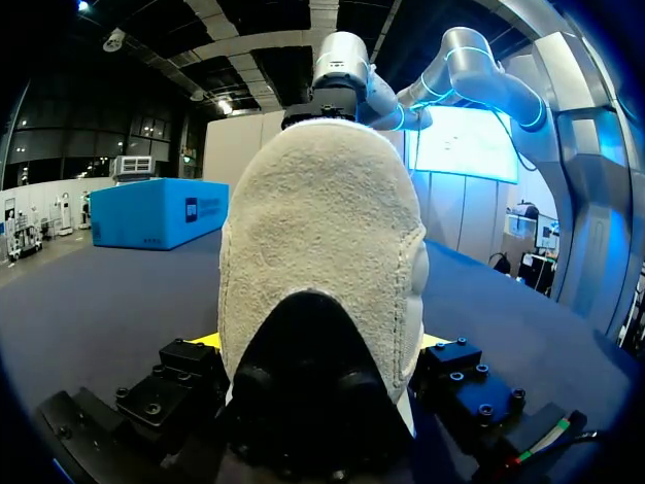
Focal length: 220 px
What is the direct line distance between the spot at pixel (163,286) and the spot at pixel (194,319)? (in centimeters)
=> Around 9.4 cm
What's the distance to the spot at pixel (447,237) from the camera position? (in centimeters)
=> Around 218.5 cm
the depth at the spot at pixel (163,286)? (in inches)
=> Around 8.1 in
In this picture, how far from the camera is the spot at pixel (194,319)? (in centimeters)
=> Around 15.6 cm
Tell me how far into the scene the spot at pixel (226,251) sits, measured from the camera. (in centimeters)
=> Around 5.7 cm
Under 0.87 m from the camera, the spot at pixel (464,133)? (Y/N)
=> N
